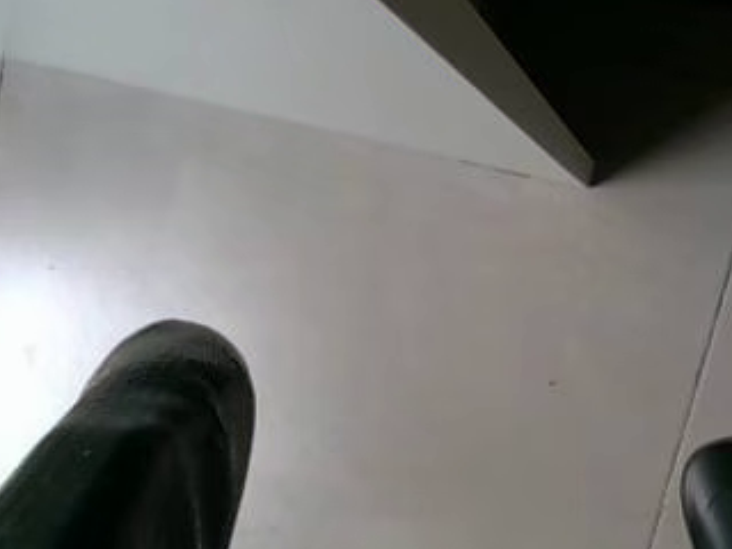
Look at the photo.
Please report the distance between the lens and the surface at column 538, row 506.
about 26.0 in
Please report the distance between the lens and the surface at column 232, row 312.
about 28.9 in
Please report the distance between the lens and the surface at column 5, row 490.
about 2.8 in
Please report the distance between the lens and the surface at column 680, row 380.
about 24.6 in
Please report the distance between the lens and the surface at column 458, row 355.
about 26.6 in
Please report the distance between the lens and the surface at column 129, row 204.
about 30.0 in
